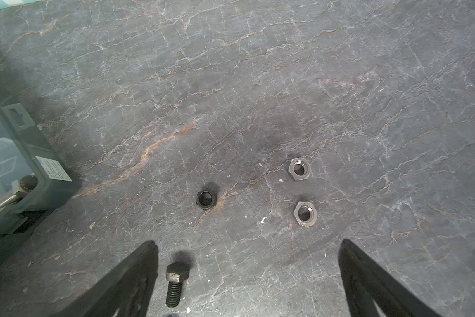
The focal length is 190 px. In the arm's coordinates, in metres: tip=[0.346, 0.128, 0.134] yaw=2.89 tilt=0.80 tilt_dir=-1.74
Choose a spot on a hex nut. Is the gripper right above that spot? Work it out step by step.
Hex nut: at (306, 218)
Going straight down, the gripper lands at: (255, 232)
Error right in the image ≈ 0.057 m
Error up in the image ≈ 0.014 m
Image right, in the arm's axes = (cos(yaw), sin(yaw)) = (cos(2.89), sin(2.89)) = (-0.969, 0.249)
Image up, in the arm's axes = (-sin(yaw), cos(yaw)) = (-0.249, -0.969)
Move = error right × image right + error up × image up = 0.057 × (-0.969, 0.249) + 0.014 × (-0.249, -0.969) = (-0.059, 0.001) m
Goal = tip + move = (0.346, 0.128) + (-0.059, 0.001) = (0.287, 0.129) m
Length of the move = √((-0.059)² + 0.001²) = 0.059 m
Lined up (within 0.02 m)? 0.059 ≥ 0.02, so no
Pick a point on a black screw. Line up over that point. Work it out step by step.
Black screw: at (177, 274)
Going straight down, the gripper lands at: (255, 232)
Error right in the image ≈ -0.075 m
Error up in the image ≈ -0.034 m
Image right, in the arm's axes = (cos(yaw), sin(yaw)) = (cos(2.89), sin(2.89)) = (-0.969, 0.249)
Image up, in the arm's axes = (-sin(yaw), cos(yaw)) = (-0.249, -0.969)
Move = error right × image right + error up × image up = -0.075 × (-0.969, 0.249) + (-0.034) × (-0.249, -0.969) = (0.081, 0.014) m
Goal = tip + move = (0.346, 0.128) + (0.081, 0.014) = (0.427, 0.142) m
Length of the move = √(0.081² + 0.014²) = 0.082 m
Lined up already (within 0.02 m)? 0.082 ≥ 0.02, so no
